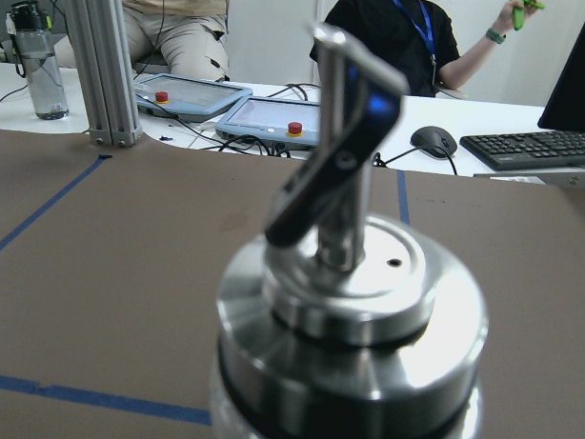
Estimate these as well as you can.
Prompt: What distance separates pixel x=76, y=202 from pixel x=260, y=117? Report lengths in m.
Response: ~0.538 m

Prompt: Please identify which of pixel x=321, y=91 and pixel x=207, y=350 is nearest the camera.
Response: pixel x=321, y=91

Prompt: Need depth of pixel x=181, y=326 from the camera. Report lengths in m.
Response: ~0.355 m

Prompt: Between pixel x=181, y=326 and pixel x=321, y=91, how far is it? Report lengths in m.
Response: ~0.266 m

